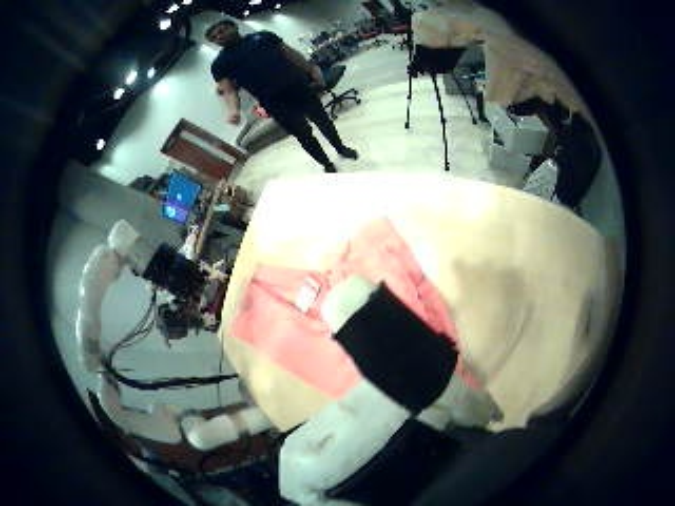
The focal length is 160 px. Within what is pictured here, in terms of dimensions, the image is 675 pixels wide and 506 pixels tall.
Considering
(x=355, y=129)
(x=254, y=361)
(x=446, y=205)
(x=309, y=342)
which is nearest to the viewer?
(x=446, y=205)

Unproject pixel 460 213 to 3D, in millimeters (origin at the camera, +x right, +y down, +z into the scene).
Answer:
(214, -58, 215)

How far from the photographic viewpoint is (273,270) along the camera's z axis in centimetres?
42.8

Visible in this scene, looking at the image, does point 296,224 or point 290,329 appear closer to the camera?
point 290,329

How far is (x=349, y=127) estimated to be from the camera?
159.1 cm

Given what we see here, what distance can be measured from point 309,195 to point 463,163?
1.107 meters

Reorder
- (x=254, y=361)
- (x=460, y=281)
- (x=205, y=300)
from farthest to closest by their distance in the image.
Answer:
1. (x=205, y=300)
2. (x=254, y=361)
3. (x=460, y=281)

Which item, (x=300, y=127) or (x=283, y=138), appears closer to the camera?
(x=300, y=127)

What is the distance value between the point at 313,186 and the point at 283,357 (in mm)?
457

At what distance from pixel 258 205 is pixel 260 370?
2.030 feet

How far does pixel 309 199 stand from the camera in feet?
1.448

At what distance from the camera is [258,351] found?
1.246 feet

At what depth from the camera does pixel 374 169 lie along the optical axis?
1219 millimetres

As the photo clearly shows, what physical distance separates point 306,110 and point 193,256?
1388 mm

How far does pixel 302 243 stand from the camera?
408 mm

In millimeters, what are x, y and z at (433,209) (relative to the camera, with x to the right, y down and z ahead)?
(177, -68, 245)

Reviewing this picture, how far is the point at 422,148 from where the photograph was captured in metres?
1.004

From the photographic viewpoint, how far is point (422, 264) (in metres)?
0.236

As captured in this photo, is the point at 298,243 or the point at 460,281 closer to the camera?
the point at 460,281

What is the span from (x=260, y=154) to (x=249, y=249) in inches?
144.26

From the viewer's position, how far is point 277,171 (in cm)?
230.6

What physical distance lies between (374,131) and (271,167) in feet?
6.335

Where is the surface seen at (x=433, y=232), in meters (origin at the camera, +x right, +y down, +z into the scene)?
(0.169, -0.027, 0.237)
